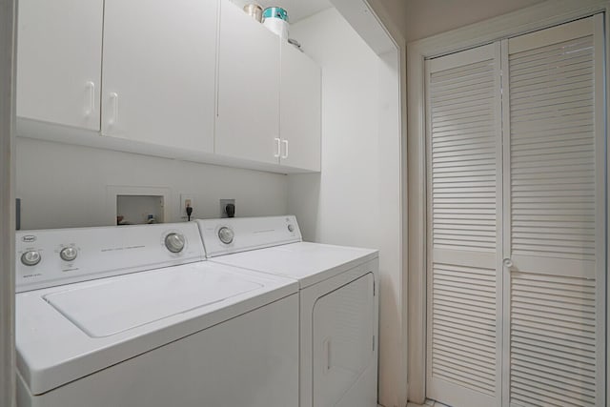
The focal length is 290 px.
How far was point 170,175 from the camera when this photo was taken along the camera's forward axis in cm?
161

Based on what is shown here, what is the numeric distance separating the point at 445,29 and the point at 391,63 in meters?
0.37

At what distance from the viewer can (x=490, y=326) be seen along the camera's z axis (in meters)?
1.67

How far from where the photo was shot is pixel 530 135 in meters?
1.56

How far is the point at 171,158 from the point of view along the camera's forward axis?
1617 mm

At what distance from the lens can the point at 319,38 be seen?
86.0 inches

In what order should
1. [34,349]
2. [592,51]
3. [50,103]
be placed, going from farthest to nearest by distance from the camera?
[592,51], [50,103], [34,349]

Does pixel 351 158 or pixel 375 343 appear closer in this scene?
pixel 375 343

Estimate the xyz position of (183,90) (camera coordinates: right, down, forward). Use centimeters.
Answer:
(-54, -51, 129)

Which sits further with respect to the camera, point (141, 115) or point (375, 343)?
point (375, 343)

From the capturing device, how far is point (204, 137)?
1387 mm

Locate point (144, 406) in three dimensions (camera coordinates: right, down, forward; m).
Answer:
(-0.34, 0.43, 0.61)

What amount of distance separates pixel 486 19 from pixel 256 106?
4.53ft

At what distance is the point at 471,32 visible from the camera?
65.3 inches

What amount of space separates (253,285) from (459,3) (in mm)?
1954

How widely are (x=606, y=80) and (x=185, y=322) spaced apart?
2059mm

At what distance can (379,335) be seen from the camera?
1831mm

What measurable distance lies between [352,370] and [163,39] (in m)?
1.72

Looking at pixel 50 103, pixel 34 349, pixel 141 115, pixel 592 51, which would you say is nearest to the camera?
pixel 34 349

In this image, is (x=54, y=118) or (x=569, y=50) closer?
(x=54, y=118)

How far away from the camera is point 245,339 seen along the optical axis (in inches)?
32.6

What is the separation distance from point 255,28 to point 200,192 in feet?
3.29

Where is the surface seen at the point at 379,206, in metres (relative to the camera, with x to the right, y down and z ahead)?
(0.47, 0.02, 1.83)
